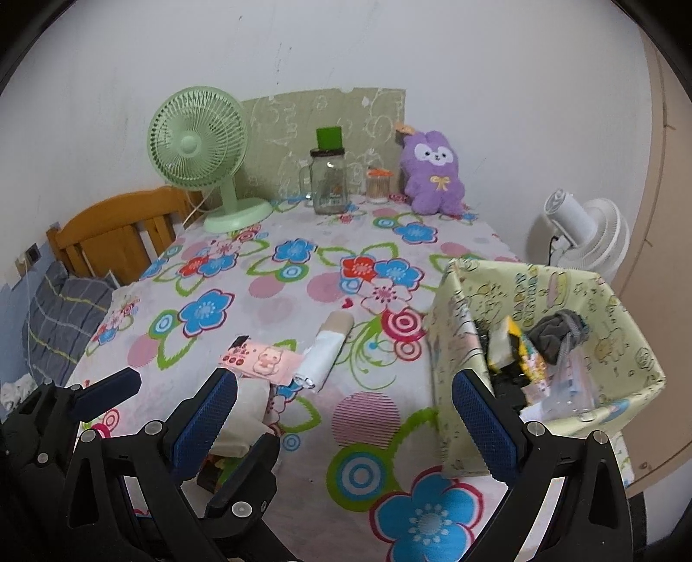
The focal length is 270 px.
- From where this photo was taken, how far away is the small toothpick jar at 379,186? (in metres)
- Approximately 0.566 metres.
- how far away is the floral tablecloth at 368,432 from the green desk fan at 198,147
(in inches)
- I'd say 19.6 inches.
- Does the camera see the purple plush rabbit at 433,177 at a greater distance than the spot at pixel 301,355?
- Yes.
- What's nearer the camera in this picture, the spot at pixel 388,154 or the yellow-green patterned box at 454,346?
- The yellow-green patterned box at 454,346.
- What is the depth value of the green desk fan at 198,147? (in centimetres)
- It's roughly 36.8 centimetres from the lens.
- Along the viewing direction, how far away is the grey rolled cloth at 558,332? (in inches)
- 7.5 inches, roughly.
